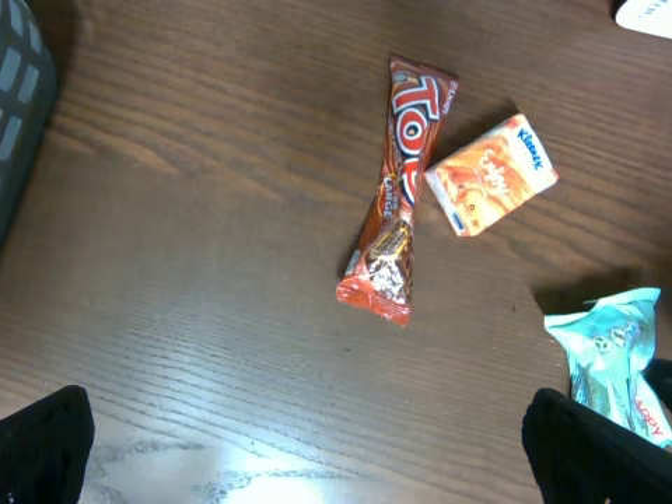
Camera distance of the surface at column 133, row 224? Tell me briefly.
Answer:
30.9cm, roughly.
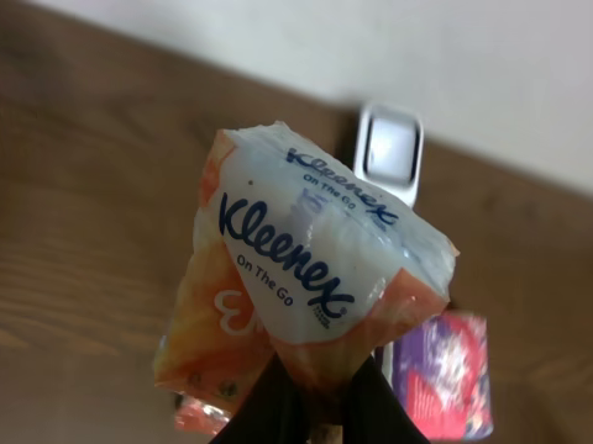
Camera distance of the surface at column 365, row 175? Tell me briefly.
Answer:
45.4cm, roughly.
